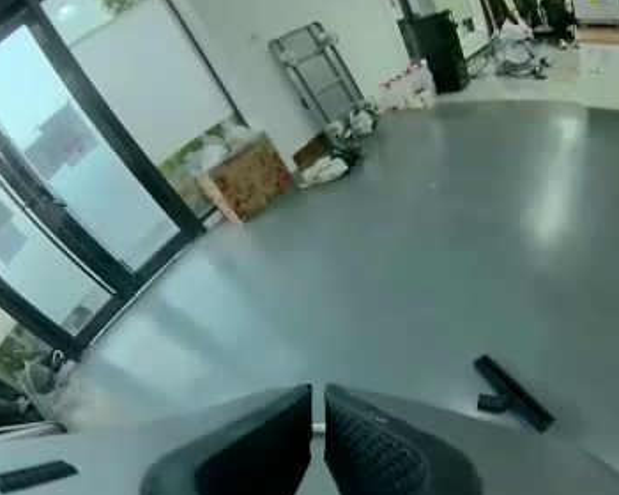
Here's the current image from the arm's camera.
The estimated depth of the surface at (264, 154) from the camera is 2.00 m.
Measured from the camera, the surface at (423, 391) is 0.65 m away.
In camera coordinates, the surface at (255, 135) has a depth of 1.91 m.
The camera's distance to the surface at (368, 204) comes out to 1.46 m.
In this image, the depth of the surface at (405, 20) is roughly 3.03 m.
Of the surface at (335, 20) and the surface at (374, 281), the one nearer the lens is the surface at (374, 281).
